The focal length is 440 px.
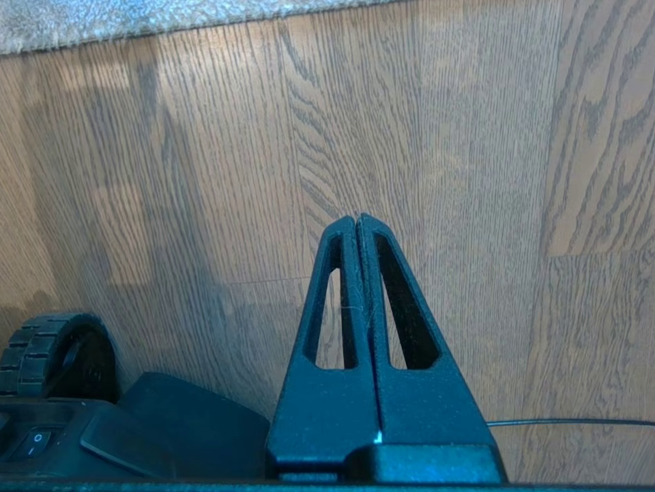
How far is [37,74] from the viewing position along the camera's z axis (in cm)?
42.4

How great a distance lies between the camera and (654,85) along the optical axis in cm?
41.1

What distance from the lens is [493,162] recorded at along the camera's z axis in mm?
443

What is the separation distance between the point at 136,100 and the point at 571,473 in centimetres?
72.8

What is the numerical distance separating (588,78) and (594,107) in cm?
2.8

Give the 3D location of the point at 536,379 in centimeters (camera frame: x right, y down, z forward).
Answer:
(26.1, 16.7, 55.0)

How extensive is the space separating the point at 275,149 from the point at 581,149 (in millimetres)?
304

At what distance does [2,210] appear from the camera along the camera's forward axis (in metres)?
0.486

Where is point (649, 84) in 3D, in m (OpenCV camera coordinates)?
(0.299, -0.150, 0.411)

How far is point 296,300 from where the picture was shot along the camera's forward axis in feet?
1.708

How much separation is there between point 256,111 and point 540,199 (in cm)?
30.3

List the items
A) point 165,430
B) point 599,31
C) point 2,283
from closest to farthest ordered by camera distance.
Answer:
point 599,31
point 165,430
point 2,283

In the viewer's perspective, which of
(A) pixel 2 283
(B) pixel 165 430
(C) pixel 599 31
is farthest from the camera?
(A) pixel 2 283

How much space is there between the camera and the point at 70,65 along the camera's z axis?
1.378ft

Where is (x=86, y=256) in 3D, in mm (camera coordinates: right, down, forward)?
(-282, 13, 507)

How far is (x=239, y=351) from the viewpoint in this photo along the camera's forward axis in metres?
0.553

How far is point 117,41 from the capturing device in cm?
41.0

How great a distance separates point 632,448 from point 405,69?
0.587 meters

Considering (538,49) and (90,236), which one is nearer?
(538,49)

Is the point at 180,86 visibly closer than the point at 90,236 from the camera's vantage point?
Yes

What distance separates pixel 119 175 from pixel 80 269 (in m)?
0.134

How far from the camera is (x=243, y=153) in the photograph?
451mm

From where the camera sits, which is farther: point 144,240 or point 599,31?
point 144,240
